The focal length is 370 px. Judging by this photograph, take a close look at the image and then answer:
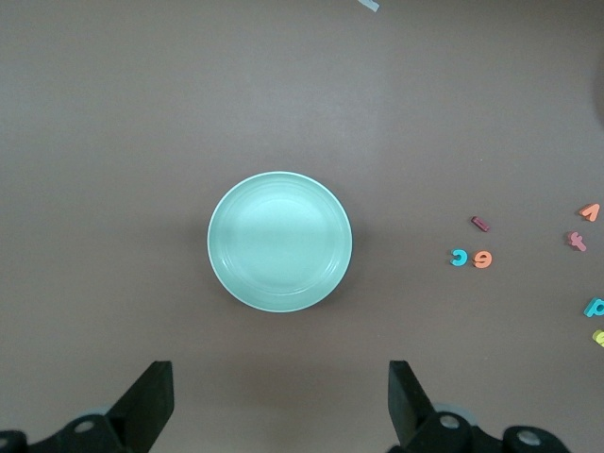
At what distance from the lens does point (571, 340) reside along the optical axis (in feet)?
1.838

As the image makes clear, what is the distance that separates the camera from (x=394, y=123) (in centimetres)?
50.0

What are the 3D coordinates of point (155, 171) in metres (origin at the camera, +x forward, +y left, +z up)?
(0.506, 0.208, 0.083)

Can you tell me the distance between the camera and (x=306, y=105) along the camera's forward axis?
49.4 centimetres

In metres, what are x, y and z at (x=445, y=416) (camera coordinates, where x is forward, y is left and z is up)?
(0.105, -0.041, -0.054)

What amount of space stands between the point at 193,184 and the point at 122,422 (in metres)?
0.428

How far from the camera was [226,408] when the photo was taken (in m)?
0.572

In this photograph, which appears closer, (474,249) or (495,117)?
(495,117)

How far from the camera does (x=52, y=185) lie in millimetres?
508

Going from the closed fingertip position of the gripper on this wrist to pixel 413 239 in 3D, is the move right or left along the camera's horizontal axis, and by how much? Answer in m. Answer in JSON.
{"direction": "right", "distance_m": 0.168}

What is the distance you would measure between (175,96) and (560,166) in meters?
0.544

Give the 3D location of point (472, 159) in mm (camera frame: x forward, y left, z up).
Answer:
(510, -234, 100)

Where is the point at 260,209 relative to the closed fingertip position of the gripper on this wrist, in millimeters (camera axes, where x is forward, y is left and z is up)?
(349, 51, 93)

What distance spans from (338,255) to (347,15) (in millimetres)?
319

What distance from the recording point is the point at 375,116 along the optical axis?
498mm

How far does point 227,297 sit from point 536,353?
1.586 ft

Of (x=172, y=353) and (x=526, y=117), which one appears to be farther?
(x=172, y=353)

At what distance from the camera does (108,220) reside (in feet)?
1.698

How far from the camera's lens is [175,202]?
1.688ft

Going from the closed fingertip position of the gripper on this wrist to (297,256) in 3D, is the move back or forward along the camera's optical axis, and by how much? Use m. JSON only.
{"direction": "forward", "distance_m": 0.362}

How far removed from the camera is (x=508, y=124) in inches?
19.77

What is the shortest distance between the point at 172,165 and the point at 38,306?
0.295m

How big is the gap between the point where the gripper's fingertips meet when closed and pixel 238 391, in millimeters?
454

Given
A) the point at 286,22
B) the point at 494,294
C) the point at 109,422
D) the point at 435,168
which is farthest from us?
the point at 494,294

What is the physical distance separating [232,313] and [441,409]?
1.191ft

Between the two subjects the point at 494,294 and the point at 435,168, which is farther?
the point at 494,294

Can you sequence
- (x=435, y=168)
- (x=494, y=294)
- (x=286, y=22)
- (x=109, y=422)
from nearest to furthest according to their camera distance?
1. (x=109, y=422)
2. (x=286, y=22)
3. (x=435, y=168)
4. (x=494, y=294)
